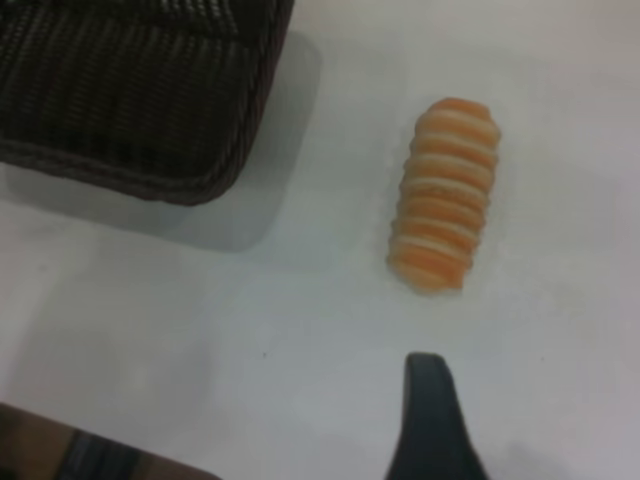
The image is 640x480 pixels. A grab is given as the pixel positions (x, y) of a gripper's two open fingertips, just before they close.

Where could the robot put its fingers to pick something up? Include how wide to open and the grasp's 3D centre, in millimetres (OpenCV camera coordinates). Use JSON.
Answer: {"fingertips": [[385, 185], [502, 211]], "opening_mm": 86, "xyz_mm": [94, -35, 446]}

